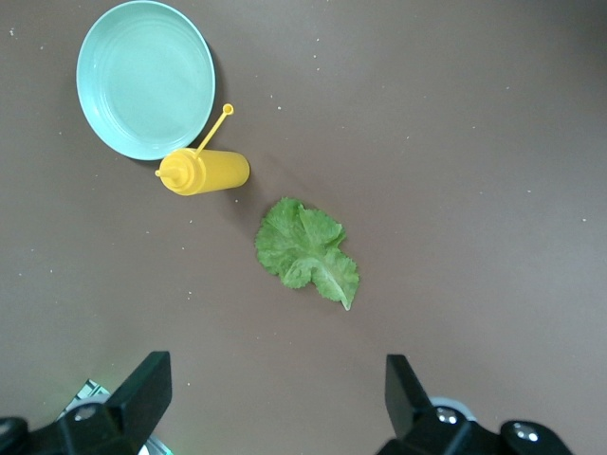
Suppose the picture is spun 180°: on which side of the bottle @ (205, 171) does the leaf @ (309, 251) land, right or left? left
Would sliding the leaf @ (309, 251) a little leftward in the image bring it nearer to the bottle @ (205, 171)? yes
Looking from the bottom of the picture upward, is the leaf @ (309, 251) seen later than the bottle @ (205, 171)? no
